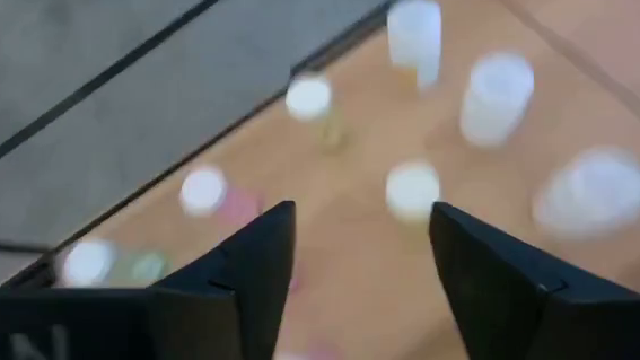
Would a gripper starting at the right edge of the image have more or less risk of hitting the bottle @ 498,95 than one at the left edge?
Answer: more
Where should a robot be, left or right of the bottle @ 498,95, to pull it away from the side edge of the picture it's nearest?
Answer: left
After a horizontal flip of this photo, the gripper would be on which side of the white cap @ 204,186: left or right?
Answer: left
